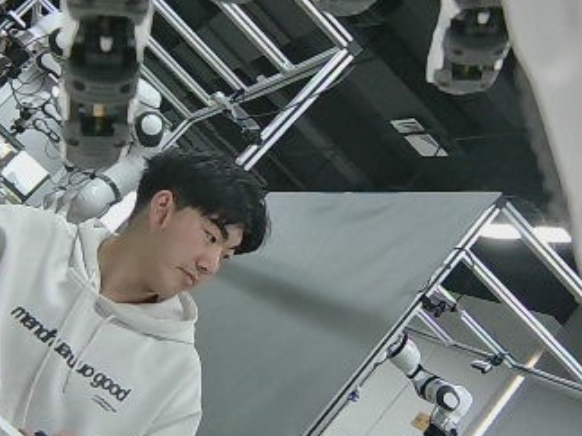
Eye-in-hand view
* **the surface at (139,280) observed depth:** 1.3 m
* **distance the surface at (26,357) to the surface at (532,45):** 1.2 m
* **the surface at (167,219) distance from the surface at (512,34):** 1.2 m
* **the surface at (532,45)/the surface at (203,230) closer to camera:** the surface at (532,45)
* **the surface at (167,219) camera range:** 1.3 m
